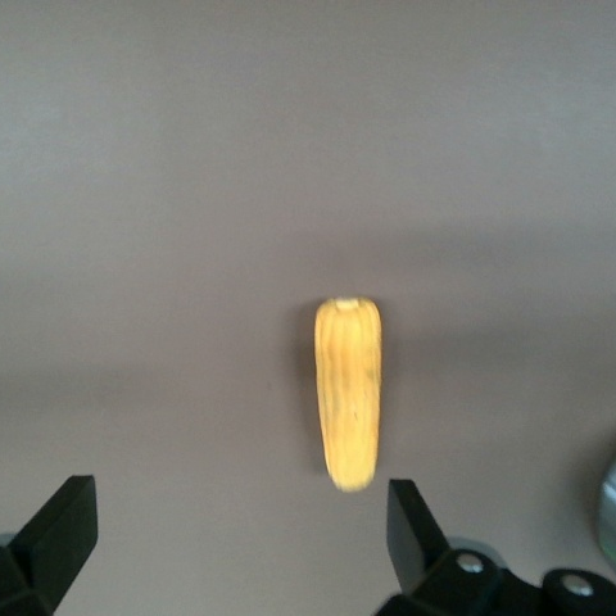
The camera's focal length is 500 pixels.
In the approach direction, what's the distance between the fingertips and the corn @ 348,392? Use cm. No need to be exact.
20 cm
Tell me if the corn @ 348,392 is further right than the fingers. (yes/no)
yes
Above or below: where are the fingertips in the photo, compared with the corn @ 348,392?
below
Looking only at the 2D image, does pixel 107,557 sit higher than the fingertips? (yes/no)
no
